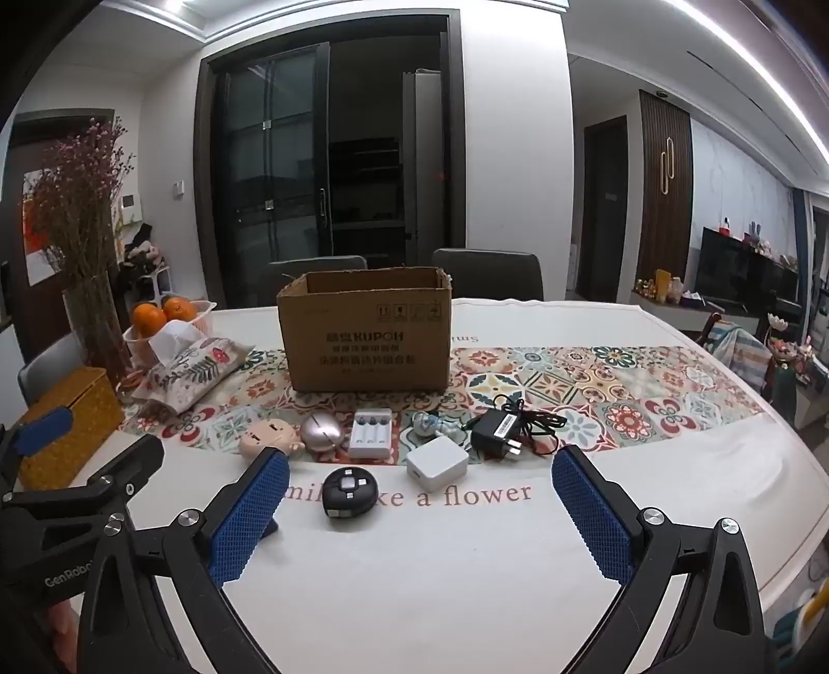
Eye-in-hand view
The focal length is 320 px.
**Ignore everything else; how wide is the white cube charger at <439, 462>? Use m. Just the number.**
0.059

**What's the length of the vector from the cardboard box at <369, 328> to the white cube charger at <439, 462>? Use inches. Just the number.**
7.4

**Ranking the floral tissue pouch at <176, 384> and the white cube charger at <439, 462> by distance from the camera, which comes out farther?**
floral tissue pouch

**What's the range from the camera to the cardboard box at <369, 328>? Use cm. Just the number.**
39.8

